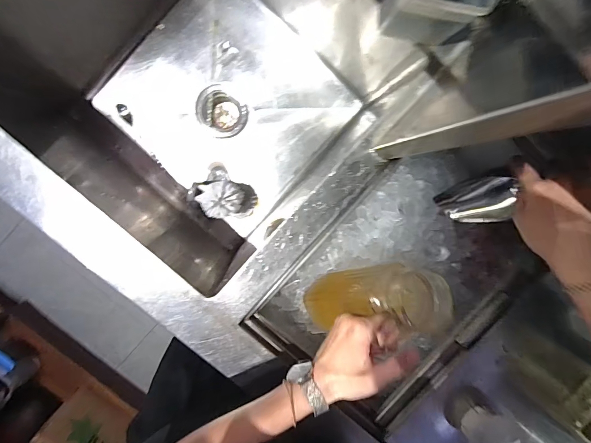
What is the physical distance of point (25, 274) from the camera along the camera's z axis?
1.30 m

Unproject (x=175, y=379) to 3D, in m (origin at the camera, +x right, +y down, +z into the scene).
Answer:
(-0.194, 0.255, 0.550)

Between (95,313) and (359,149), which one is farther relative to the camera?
(95,313)

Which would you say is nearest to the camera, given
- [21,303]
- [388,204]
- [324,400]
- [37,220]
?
[324,400]

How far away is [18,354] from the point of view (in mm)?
1093

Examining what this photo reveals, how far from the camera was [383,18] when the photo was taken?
17.92 inches

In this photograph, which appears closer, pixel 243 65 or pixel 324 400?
pixel 324 400

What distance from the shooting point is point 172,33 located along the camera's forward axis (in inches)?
27.98

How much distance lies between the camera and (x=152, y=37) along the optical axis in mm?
709

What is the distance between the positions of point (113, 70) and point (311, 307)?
0.62 m

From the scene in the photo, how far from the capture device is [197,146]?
753 mm

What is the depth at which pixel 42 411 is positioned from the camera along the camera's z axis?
1.19 meters

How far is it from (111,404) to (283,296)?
0.95 m

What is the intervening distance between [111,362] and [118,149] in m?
0.90

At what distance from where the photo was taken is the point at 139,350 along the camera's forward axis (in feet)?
4.33

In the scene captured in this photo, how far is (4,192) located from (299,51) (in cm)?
58.2

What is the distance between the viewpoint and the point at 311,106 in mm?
764

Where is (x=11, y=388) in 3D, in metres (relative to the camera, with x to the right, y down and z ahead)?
(-0.881, 0.518, 1.057)

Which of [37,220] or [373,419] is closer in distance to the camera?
[37,220]

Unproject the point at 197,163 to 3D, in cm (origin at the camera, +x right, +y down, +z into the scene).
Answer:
(-21.6, -12.9, 75.1)

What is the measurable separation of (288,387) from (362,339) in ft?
0.30

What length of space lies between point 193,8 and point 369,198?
53.9cm

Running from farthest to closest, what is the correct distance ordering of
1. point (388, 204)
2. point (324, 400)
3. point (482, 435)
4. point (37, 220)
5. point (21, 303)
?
point (21, 303)
point (388, 204)
point (482, 435)
point (37, 220)
point (324, 400)
